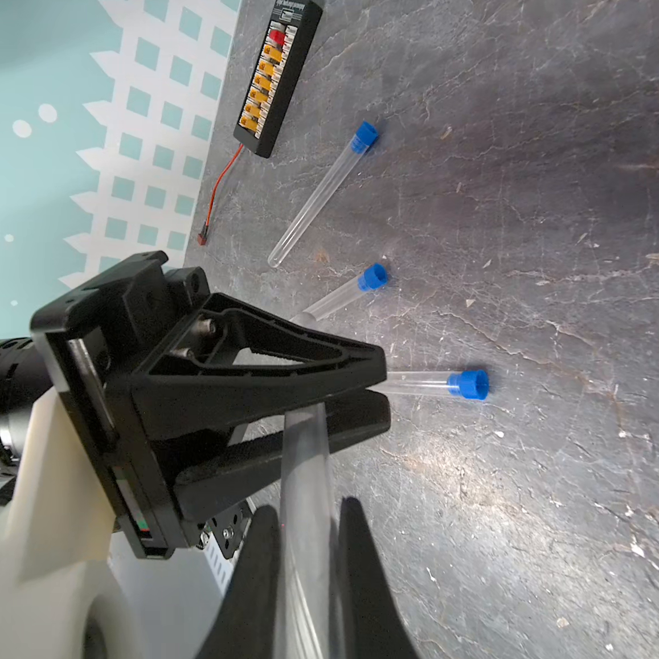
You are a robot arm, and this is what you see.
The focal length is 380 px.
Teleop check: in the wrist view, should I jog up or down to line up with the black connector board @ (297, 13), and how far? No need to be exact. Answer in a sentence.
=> In the tool frame, the black connector board's up/down displacement from the approach line is 17 cm up.
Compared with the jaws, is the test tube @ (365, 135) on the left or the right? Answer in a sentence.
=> Aligning the TCP with the test tube @ (365, 135) requires a shift to the right.
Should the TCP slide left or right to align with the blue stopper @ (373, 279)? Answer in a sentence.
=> From the hand's current position, the blue stopper @ (373, 279) is to the right.
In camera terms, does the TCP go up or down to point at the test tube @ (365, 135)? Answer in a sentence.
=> To face the test tube @ (365, 135) head-on, the arm should shift in its camera frame up.
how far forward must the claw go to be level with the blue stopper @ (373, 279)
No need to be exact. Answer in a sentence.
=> Depth-wise, along the approach, the blue stopper @ (373, 279) lies in front of the fingers by 21 cm.
